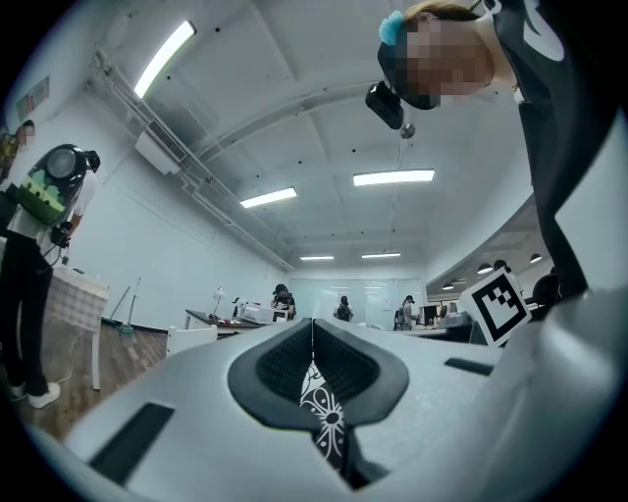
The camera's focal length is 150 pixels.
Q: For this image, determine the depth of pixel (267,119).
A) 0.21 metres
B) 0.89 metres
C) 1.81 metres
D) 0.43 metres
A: C
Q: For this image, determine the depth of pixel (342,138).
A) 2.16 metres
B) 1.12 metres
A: A
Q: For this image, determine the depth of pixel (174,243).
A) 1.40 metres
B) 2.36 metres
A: B
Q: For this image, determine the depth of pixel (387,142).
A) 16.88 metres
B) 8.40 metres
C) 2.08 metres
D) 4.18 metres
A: C
